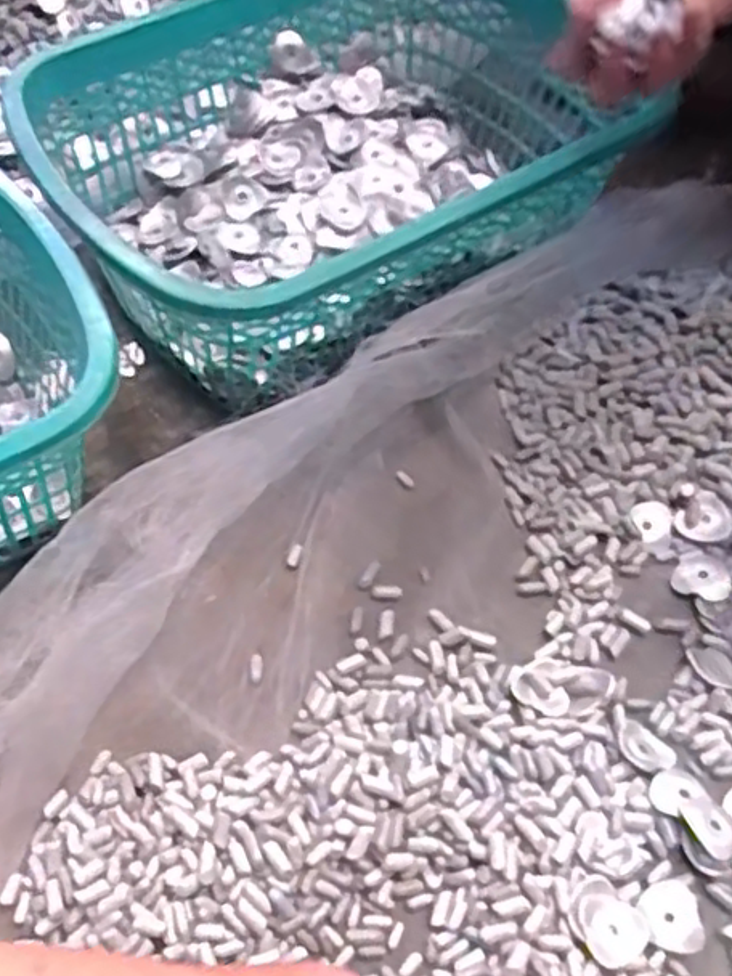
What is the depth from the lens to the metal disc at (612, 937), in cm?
49.8
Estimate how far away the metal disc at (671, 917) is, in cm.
50.7
